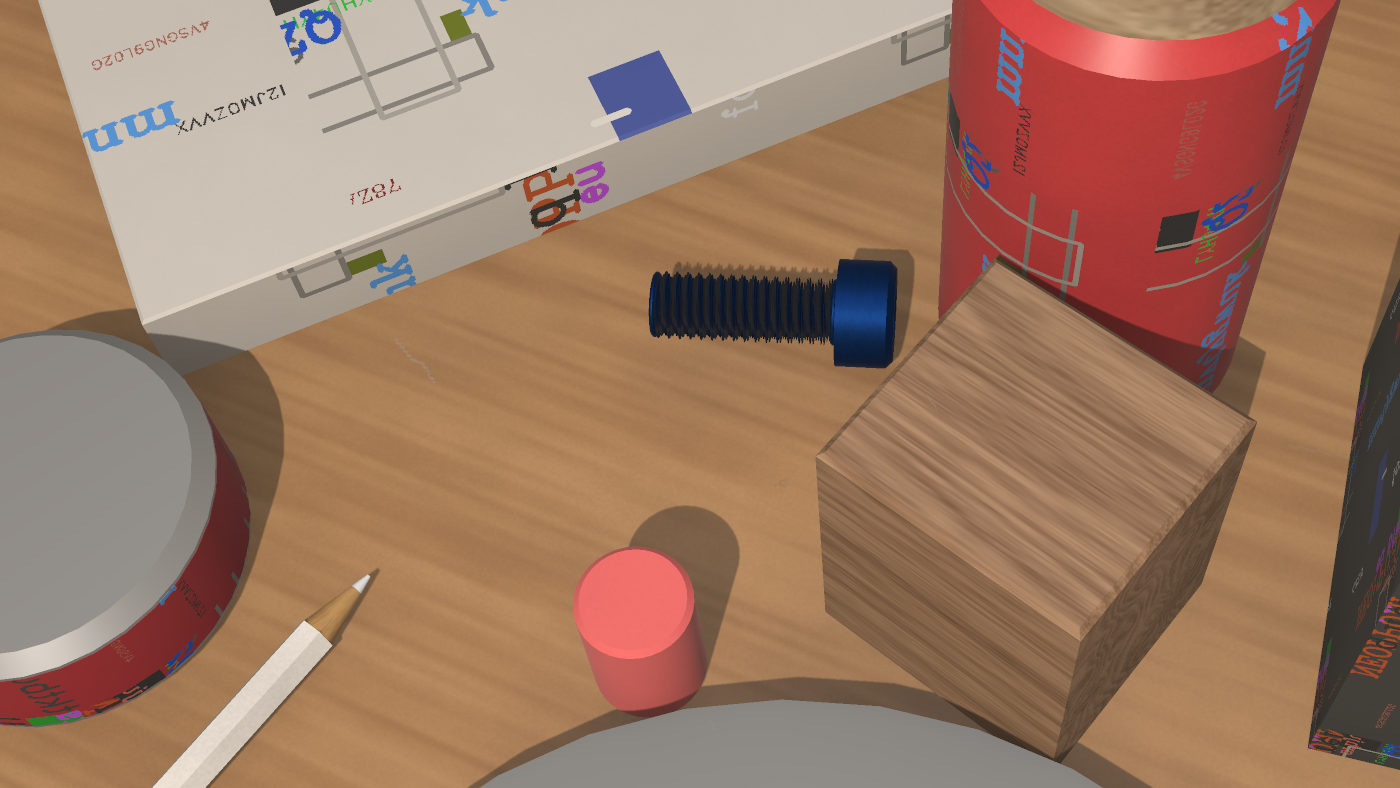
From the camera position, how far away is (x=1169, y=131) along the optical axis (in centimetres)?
33.4

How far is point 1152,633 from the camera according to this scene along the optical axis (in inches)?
15.77

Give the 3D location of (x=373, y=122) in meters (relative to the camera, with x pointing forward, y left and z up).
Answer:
(0.469, 0.079, 0.066)

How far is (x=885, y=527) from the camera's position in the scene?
1.184 feet

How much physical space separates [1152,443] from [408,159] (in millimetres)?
198

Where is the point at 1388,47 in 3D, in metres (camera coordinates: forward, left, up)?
(0.487, -0.173, 0.087)

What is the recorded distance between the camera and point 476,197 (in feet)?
1.50

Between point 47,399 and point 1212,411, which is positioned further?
point 47,399

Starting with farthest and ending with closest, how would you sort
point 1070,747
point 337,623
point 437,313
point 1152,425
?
point 437,313
point 337,623
point 1070,747
point 1152,425

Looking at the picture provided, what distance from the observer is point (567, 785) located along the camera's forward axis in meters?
0.39

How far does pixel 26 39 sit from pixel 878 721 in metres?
0.30

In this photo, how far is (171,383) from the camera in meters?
0.43

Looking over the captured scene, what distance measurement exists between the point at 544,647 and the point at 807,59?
155mm

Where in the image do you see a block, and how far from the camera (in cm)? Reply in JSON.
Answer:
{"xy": [1024, 509], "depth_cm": 34.9}

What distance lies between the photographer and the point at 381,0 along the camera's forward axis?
0.49m

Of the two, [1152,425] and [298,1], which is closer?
[1152,425]

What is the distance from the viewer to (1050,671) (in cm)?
35.6

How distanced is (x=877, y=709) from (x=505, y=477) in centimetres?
10.6
